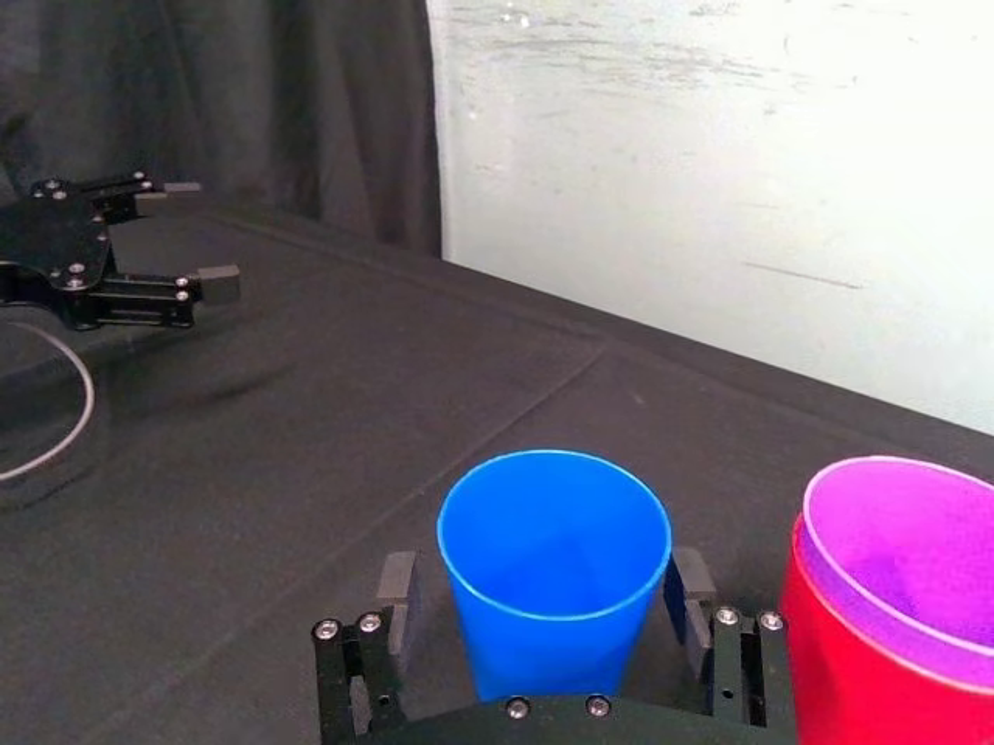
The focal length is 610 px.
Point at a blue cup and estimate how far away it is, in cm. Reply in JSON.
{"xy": [555, 576], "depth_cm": 21.7}
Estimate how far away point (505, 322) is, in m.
0.453
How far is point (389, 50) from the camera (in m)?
0.769
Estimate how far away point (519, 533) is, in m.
0.207
